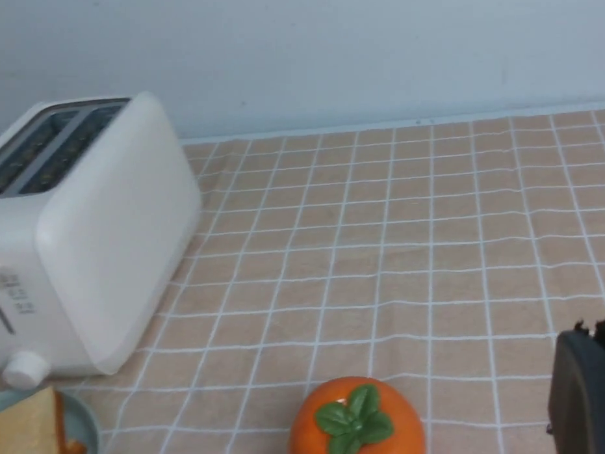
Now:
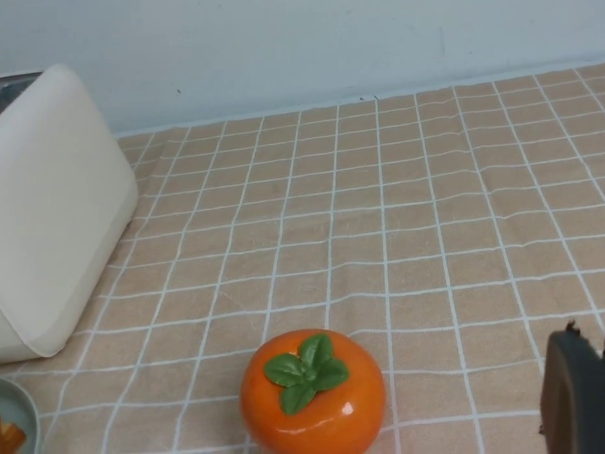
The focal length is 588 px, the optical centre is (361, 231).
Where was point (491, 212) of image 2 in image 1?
[537, 260]
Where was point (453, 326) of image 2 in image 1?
[491, 377]
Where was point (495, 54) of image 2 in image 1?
[553, 88]
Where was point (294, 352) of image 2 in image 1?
[342, 400]
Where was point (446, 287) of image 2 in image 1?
[487, 335]
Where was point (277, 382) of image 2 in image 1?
[326, 430]
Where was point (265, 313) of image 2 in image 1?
[313, 345]
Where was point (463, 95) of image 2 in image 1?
[519, 128]
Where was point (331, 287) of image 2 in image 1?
[377, 324]
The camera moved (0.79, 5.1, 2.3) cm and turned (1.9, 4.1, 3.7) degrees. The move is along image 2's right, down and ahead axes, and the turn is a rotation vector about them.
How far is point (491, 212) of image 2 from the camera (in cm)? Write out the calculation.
Match in image 1: (537, 260)
Lens distortion: small
With the camera's turn undone = (537, 260) rotated by (-1.9, -4.1, -3.7) degrees = (494, 269)
Shift in y = 269 - 212 = 57 px
Pixels from centre = 269 - 231 = 38 px
Depth = (focal length * move down - pixels from centre * move ahead) / shift = (588 * 5.1 - 38 * 2.3) / 57 = (2998.8 - 87.4) / 57 = 2911.4 / 57 = 51.1 cm
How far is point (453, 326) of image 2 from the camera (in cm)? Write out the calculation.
Match in image 1: (491, 377)
Lens distortion: small
With the camera's turn undone = (491, 377) rotated by (-1.9, -4.1, -3.7) degrees = (458, 388)
Shift in y = 388 - 326 = 62 px
Pixels from centre = 388 - 231 = 157 px
Depth = (focal length * move down - pixels from centre * move ahead) / shift = (588 * 5.1 - 157 * 2.3) / 62 = (2998.8 - 361.1) / 62 = 2637.7 / 62 = 42.5 cm
